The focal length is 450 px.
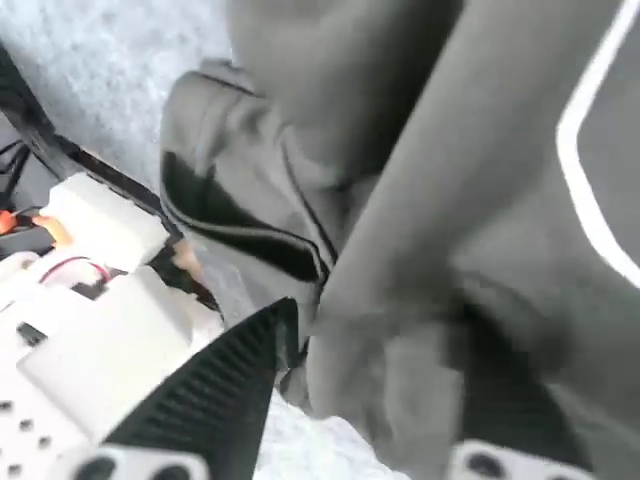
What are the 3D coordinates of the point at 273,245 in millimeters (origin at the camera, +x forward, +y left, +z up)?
(144, 13, -3)

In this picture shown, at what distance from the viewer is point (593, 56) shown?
75mm

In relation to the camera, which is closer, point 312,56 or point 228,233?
point 312,56

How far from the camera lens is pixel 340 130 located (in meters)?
0.110

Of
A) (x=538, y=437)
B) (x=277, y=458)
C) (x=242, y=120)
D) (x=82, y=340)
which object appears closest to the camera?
(x=538, y=437)

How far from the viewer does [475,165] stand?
0.092 meters

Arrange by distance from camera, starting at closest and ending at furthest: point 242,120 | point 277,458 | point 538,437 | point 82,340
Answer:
1. point 538,437
2. point 242,120
3. point 82,340
4. point 277,458

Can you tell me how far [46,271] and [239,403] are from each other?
17.7 centimetres

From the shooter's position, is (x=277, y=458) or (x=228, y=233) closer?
(x=228, y=233)

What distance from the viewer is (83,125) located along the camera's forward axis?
0.607 feet

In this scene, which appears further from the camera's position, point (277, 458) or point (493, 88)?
point (277, 458)

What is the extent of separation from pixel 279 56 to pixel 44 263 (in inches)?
7.46

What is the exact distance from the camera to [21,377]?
0.168 meters

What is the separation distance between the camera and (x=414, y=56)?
0.304 ft

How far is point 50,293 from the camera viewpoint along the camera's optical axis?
21.2 centimetres

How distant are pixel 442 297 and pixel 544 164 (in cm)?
4.1

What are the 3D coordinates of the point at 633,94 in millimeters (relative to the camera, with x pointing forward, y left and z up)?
(76, -53, 24)

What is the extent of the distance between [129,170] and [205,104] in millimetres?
76

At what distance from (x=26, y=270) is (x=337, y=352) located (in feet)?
0.595

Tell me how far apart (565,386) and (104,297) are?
0.173 metres

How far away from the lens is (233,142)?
0.133 metres

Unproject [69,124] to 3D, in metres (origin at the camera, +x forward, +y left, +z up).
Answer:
(0.191, 0.102, 0.047)

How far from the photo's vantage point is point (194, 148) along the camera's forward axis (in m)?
0.138
